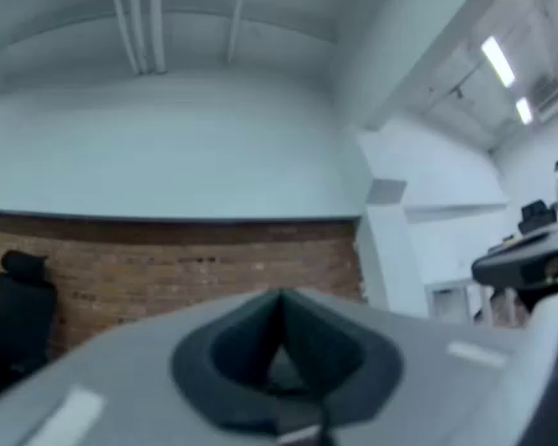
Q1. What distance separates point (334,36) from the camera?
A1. 139.2cm

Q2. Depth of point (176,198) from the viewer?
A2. 101.4cm

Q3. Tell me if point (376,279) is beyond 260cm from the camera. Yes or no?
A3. no

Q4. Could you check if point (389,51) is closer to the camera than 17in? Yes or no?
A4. no

